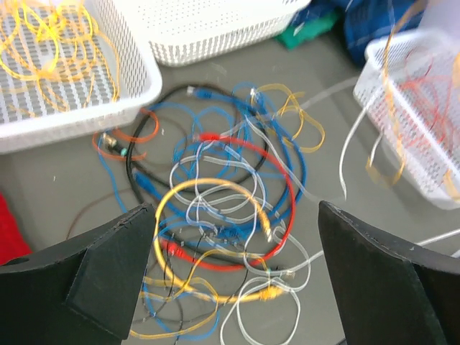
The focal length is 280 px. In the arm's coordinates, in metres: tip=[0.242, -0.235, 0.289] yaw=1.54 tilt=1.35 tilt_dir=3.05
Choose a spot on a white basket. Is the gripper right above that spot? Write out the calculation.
White basket: at (23, 131)
Where the gripper would land: (182, 273)
Error right in the image ≈ -0.192 m
Error up in the image ≈ 0.122 m
Image right, in the arm's axes = (cos(yaw), sin(yaw)) = (cos(1.54), sin(1.54)) = (0.031, 1.000)
Image up, in the arm's axes = (-sin(yaw), cos(yaw)) = (-1.000, 0.031)
Move = error right × image right + error up × image up = -0.192 × (0.031, 1.000) + 0.122 × (-1.000, 0.031) = (-0.128, -0.188) m
Target = tip + move = (0.242, -0.235) + (-0.128, -0.188) = (0.114, -0.423) m
Distance to move = √((-0.128)² + (-0.188)²) = 0.227 m
Lined up (within 0.02 m)? 0.227 ≥ 0.02, so no
